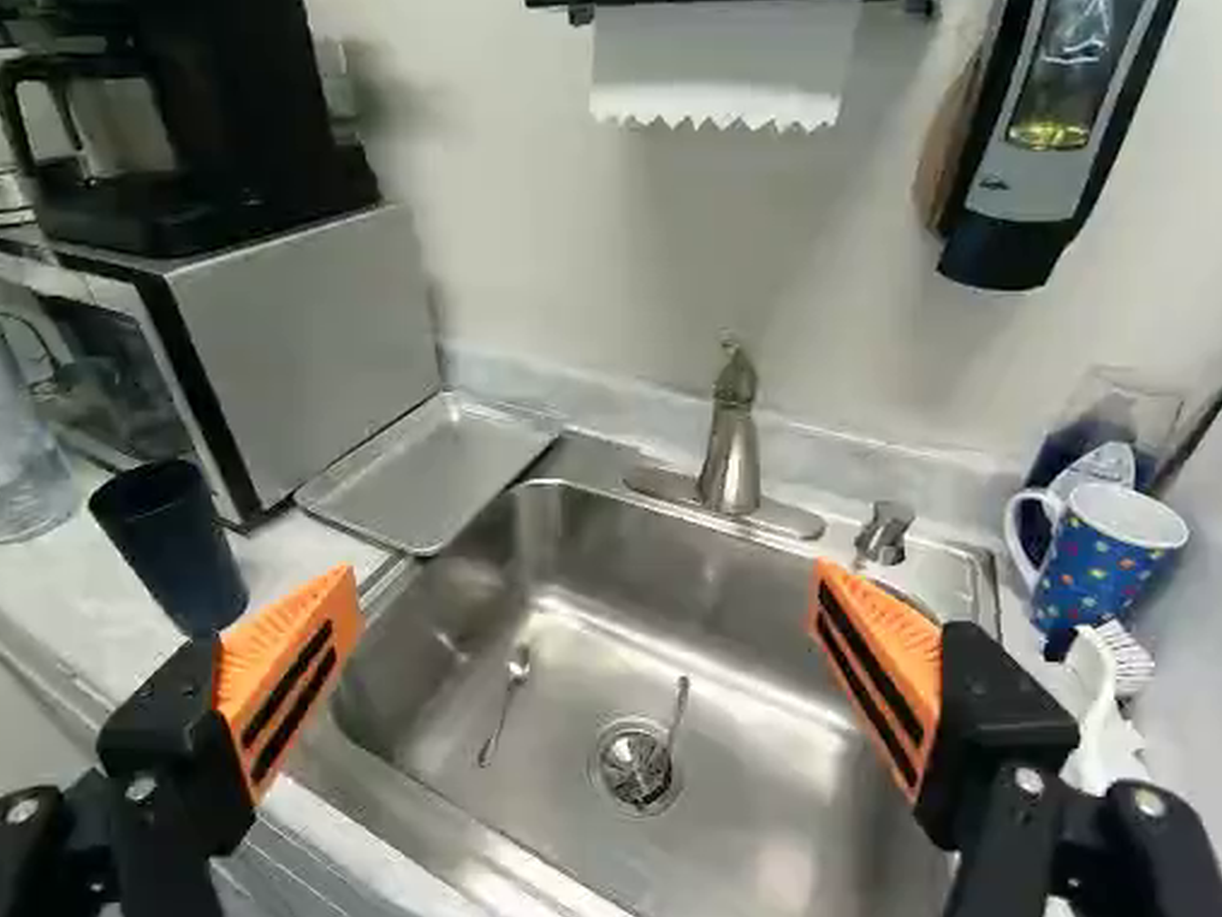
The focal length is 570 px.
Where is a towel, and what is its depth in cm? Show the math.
Location: (722, 68)
Edges: (594, 57), (846, 66)
Span in the image = √((846 - 594)² + (66 - 57)²) = 252 px
True span ≈ 19.4 cm
Distance from the camera = focal length · true span / span in the image = 570 · 19.4 / 252 = 43.9 cm
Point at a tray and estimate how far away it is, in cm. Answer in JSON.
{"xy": [426, 472], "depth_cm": 79.8}
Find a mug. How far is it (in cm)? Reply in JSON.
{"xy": [1098, 561], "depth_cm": 50.2}
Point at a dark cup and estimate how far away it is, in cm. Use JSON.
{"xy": [176, 557], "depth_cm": 51.5}
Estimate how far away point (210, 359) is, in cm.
57.9
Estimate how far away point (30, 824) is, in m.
0.095
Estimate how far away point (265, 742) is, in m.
0.130
